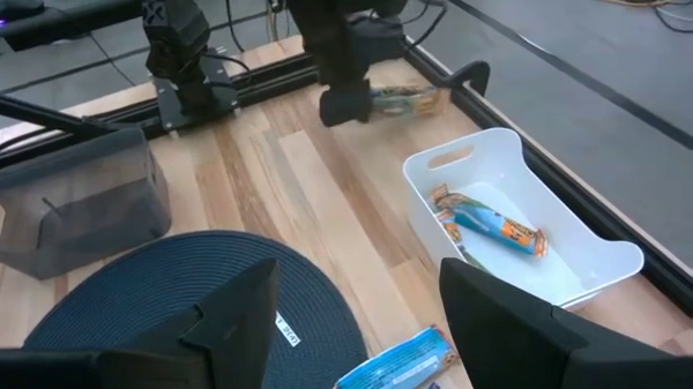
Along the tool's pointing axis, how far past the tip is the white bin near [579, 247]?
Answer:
Still 24.4 centimeters.
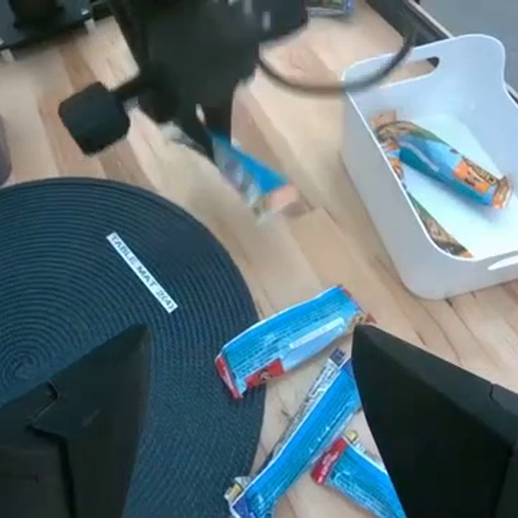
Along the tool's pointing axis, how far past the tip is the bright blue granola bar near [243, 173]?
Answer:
Still 26.1 centimeters.
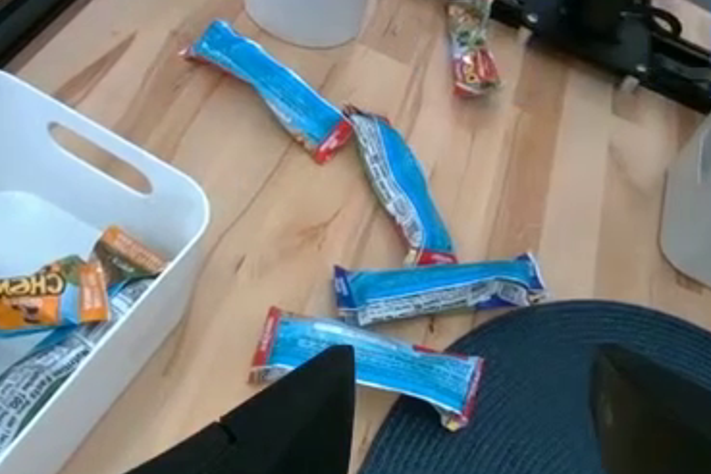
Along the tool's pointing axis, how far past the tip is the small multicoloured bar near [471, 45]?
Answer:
Still 43.5 centimeters.
